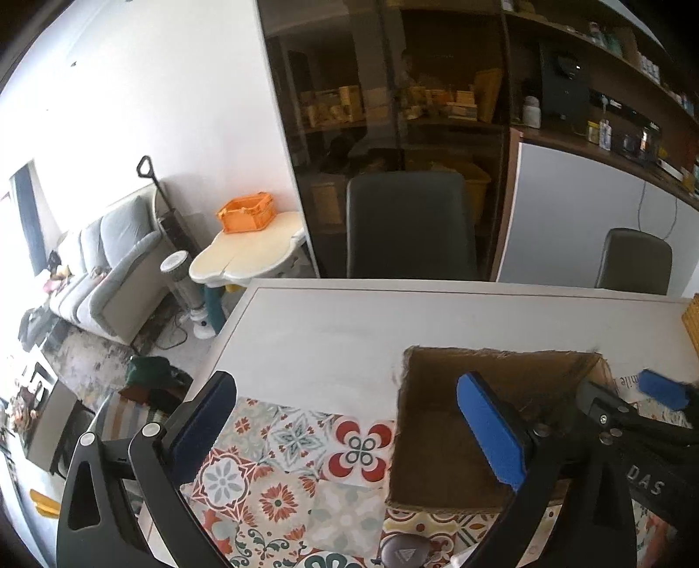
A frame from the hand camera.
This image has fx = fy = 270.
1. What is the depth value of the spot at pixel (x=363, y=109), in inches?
32.1 inches
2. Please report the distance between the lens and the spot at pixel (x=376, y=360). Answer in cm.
42.2 centimeters
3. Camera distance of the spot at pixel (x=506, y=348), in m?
0.390 meters
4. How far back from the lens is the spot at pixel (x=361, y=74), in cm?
71.1 centimeters
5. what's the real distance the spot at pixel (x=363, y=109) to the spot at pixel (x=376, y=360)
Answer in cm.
88.7 centimeters
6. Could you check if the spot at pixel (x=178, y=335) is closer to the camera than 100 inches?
yes
